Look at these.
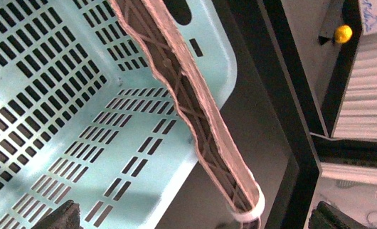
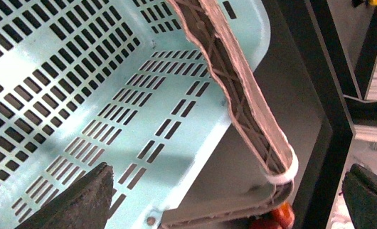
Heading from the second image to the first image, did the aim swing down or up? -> up
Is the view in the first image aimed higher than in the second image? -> yes
